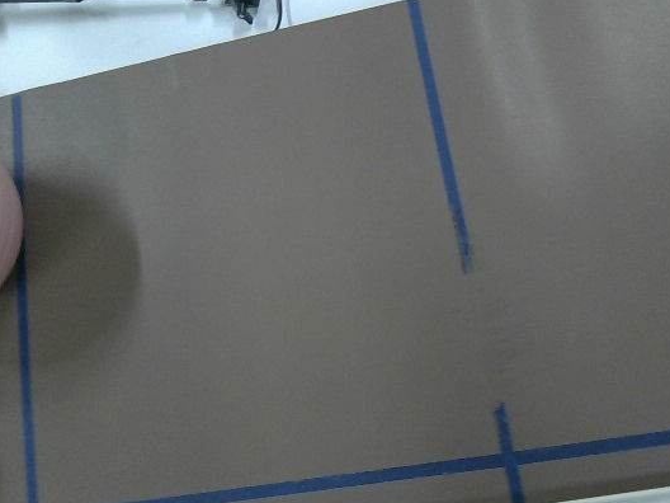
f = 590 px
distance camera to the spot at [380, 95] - 20.4in.
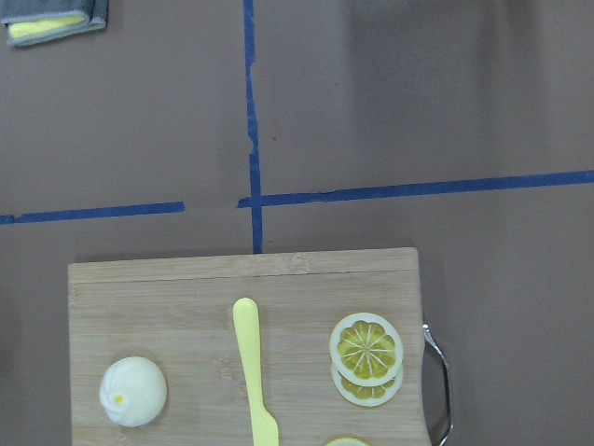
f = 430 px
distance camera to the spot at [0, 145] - 18.2in.
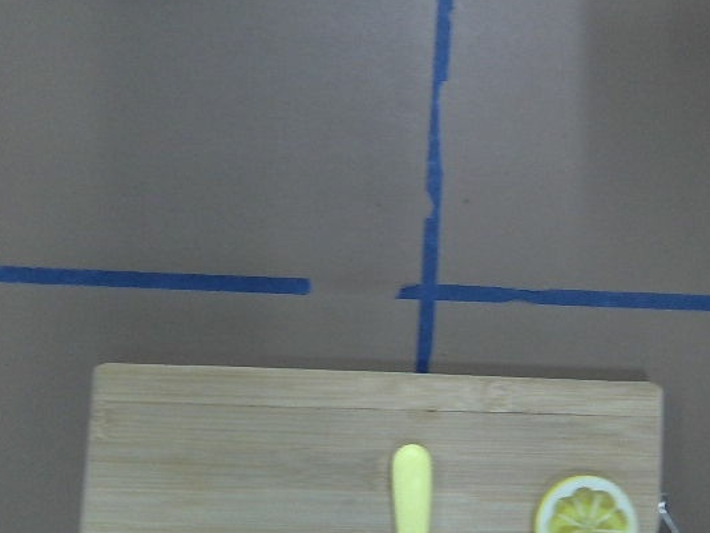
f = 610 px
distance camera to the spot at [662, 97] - 15.0in.
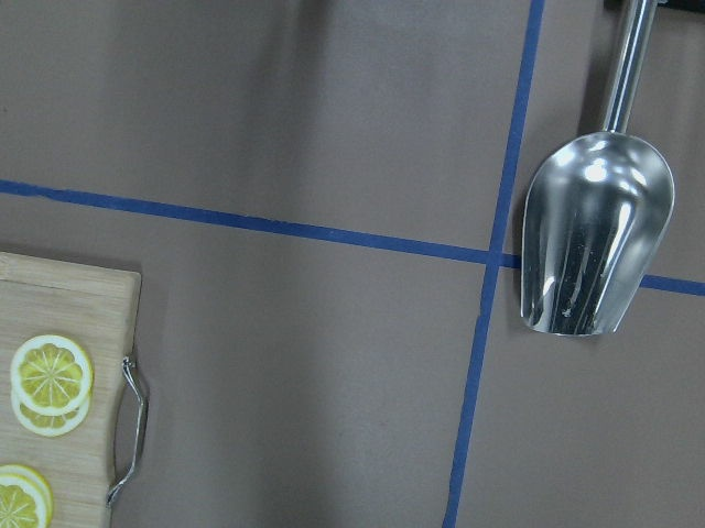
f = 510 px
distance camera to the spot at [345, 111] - 14.9in.
